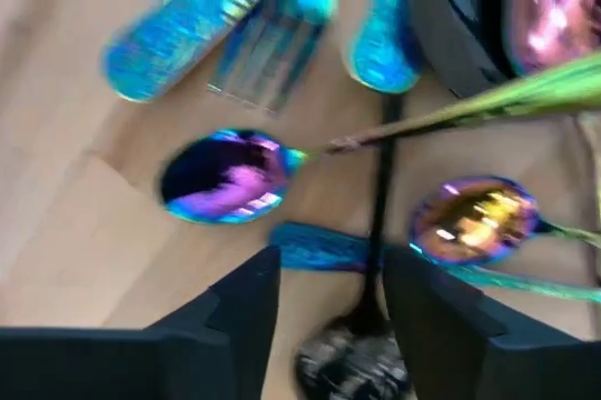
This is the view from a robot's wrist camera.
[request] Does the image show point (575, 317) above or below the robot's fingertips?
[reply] below
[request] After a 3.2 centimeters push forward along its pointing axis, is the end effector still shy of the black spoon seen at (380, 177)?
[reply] no
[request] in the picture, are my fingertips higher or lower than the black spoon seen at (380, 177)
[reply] lower
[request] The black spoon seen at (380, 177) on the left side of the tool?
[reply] no
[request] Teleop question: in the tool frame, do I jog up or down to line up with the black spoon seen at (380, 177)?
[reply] up
